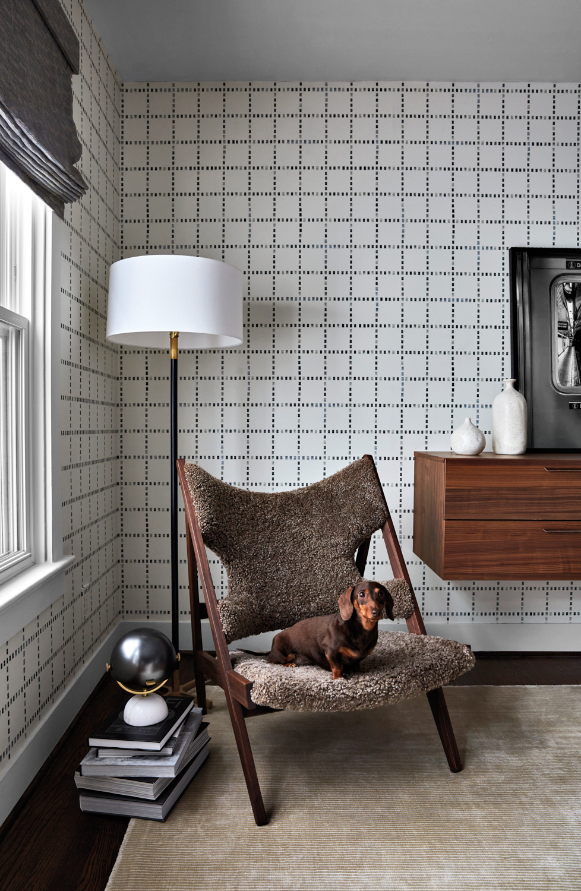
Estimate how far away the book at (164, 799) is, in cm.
144.8
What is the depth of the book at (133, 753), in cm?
147.2
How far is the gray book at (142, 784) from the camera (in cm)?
144.5
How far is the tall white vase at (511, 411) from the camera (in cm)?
230.1
